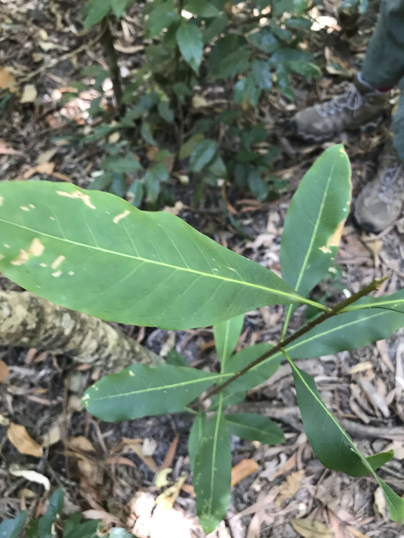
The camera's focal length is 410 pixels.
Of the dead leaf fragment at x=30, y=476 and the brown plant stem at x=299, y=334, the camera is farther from the dead leaf fragment.
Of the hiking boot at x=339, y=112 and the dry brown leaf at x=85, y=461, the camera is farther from the hiking boot.
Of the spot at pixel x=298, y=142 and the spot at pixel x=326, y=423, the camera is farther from the spot at pixel x=298, y=142.
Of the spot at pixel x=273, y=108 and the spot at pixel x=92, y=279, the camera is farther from the spot at pixel x=273, y=108.
